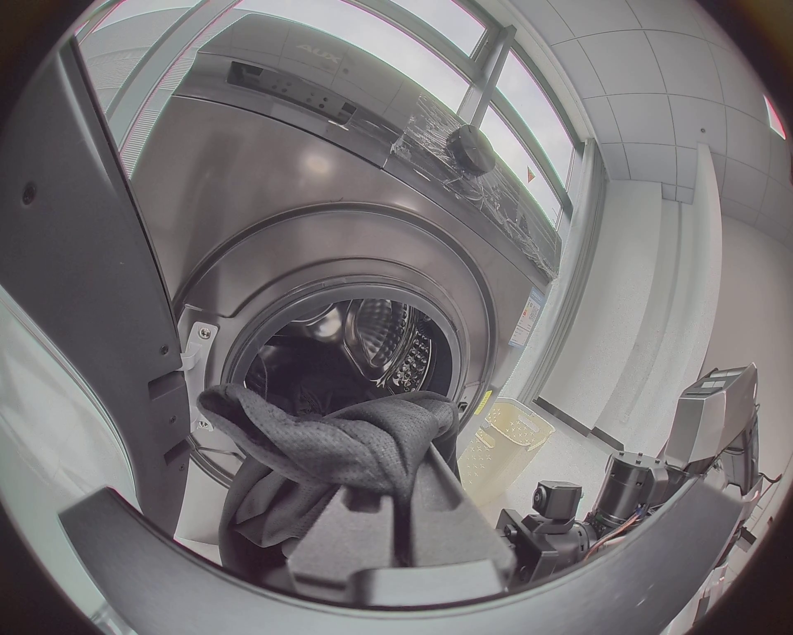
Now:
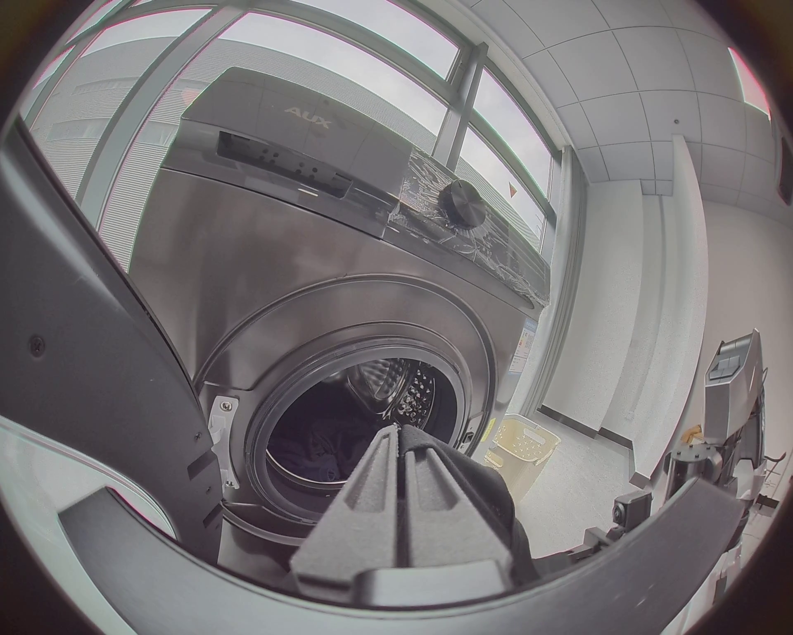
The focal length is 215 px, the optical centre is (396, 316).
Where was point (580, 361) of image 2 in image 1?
[582, 357]
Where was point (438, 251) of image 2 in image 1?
[442, 191]
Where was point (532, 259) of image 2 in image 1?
[542, 226]
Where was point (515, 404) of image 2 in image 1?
[513, 388]
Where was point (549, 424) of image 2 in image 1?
[545, 415]
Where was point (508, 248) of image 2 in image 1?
[518, 206]
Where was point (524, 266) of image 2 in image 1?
[534, 229]
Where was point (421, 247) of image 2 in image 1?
[425, 184]
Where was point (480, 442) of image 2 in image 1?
[473, 414]
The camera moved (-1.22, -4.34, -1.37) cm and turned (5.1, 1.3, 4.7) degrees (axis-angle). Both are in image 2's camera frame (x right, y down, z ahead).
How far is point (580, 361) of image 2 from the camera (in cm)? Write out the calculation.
In image 1: (582, 357)
Lens distortion: too large to triangulate
Depth ≈ 172.6 cm
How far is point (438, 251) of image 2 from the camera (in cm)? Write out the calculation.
In image 1: (442, 191)
Lens distortion: too large to triangulate
Depth ≈ 22.9 cm
